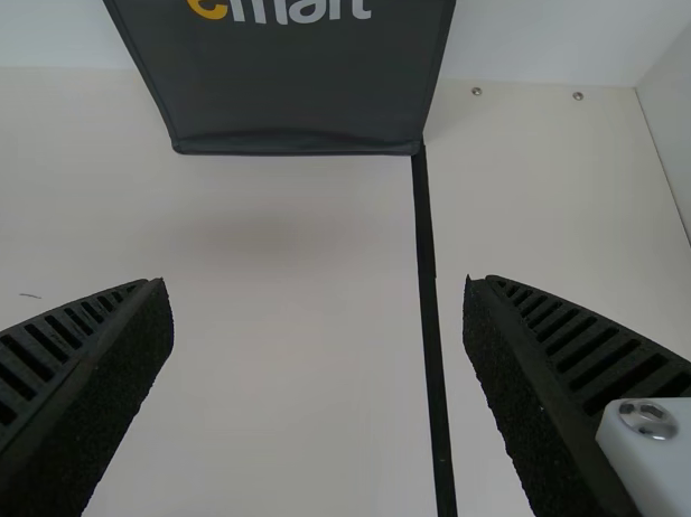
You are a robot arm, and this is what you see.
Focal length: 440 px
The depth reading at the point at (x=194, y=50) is 39.6 cm.
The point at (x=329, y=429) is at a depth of 40.1 cm.
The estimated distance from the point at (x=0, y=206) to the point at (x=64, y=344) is 52.8 cm.
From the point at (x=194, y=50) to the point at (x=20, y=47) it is 32.7 cm.
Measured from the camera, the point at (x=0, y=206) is 48.9 cm away.
